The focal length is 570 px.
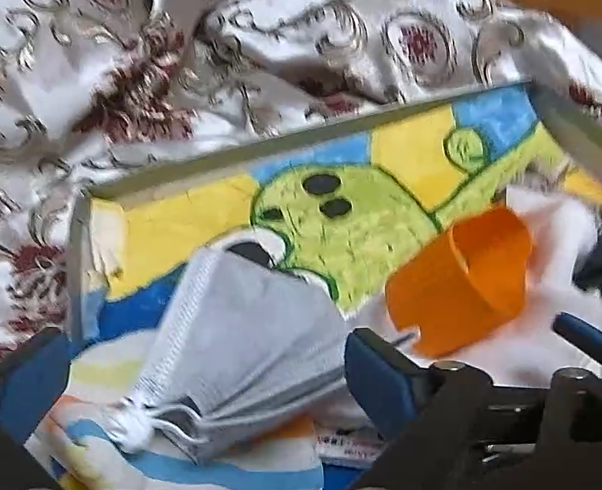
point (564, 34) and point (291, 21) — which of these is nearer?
point (564, 34)

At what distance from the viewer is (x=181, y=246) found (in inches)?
14.36

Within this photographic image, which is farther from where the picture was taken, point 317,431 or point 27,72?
point 27,72

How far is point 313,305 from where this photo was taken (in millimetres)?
226

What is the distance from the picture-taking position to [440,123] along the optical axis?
0.41 metres

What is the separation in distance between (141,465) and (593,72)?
0.48m

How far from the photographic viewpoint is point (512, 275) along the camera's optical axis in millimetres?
240

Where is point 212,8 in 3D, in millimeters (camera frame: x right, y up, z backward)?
(-109, 306, -693)

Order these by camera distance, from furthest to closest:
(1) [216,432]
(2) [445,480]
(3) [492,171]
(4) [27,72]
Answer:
1. (4) [27,72]
2. (3) [492,171]
3. (1) [216,432]
4. (2) [445,480]

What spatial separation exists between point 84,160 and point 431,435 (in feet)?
1.51

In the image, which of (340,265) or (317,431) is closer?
(317,431)

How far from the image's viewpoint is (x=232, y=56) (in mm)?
630

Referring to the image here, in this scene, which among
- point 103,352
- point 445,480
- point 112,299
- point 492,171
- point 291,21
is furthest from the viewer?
point 291,21

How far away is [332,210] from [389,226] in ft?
0.13

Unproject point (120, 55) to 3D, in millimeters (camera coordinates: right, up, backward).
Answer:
(-173, 185, -518)

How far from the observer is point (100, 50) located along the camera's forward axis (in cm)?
50.9

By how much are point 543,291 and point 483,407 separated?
164 mm

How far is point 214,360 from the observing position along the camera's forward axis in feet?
0.69

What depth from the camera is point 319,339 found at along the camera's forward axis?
0.715 ft

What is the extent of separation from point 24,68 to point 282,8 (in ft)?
1.02

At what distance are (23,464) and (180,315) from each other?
0.16m

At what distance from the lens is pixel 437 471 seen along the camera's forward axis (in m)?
0.07

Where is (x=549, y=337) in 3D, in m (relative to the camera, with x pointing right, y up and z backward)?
(0.103, -0.038, -0.218)
